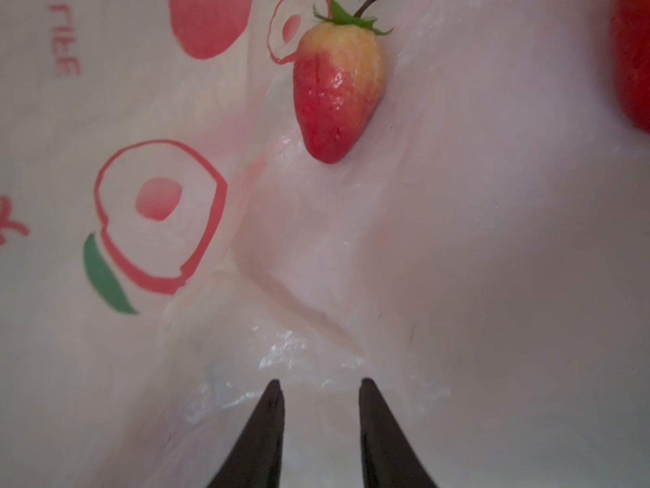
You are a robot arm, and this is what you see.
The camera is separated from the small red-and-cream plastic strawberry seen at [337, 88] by 138 mm.
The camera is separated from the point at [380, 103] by 168 mm.
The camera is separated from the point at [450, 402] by 136 mm.
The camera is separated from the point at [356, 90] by 139 mm.
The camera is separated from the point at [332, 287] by 178 mm.
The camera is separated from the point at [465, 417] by 132 mm.
